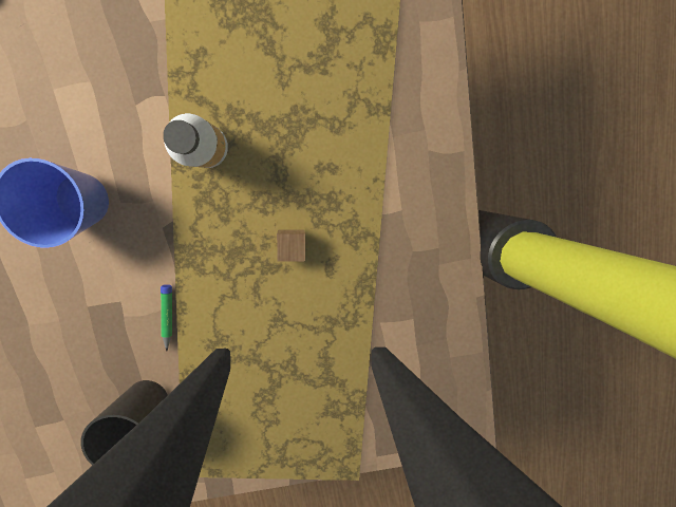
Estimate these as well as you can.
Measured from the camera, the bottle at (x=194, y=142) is 0.315 metres away.
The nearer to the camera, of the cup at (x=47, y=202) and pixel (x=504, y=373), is the cup at (x=47, y=202).
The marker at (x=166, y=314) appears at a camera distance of 0.439 metres.
